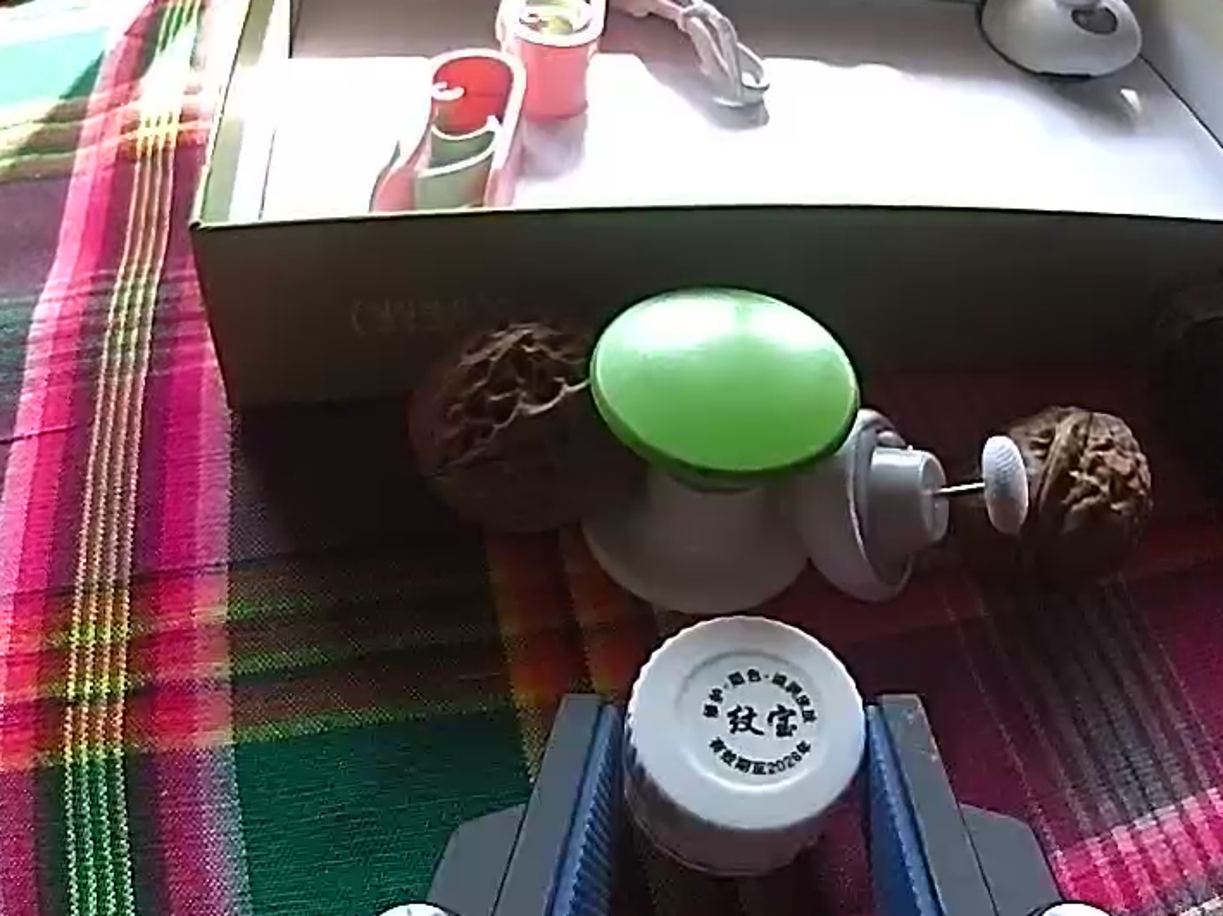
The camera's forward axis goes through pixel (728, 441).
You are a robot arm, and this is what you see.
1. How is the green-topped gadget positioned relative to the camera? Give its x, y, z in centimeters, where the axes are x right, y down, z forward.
(-0.1, -0.8, 12.9)
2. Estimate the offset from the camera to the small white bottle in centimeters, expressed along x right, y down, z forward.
(0.1, 3.0, 11.2)
